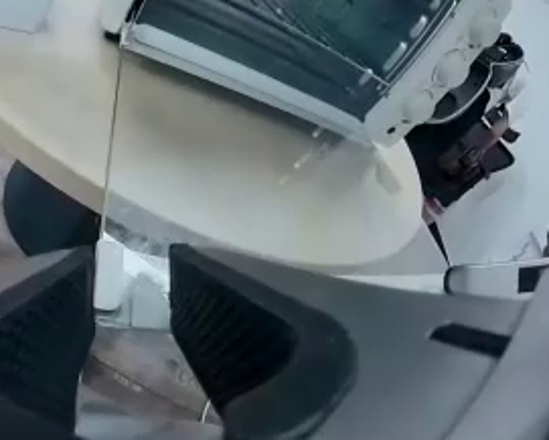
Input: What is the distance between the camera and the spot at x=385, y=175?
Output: 46.1 cm
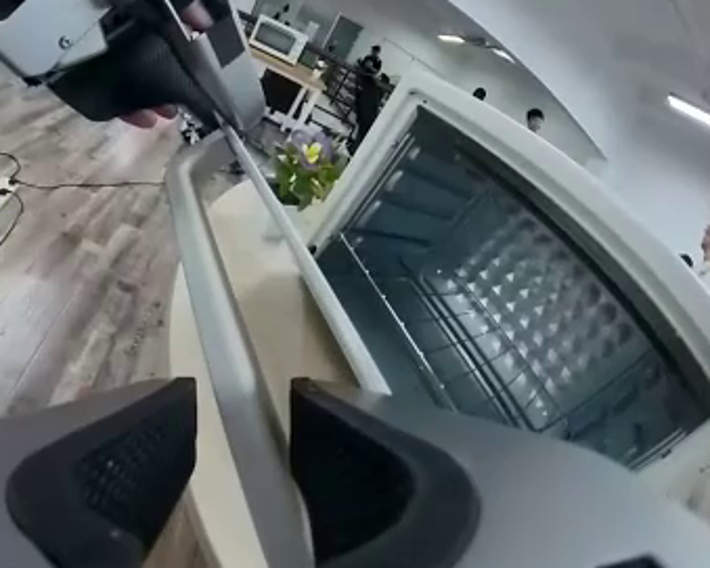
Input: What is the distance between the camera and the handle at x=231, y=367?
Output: 11.2 cm
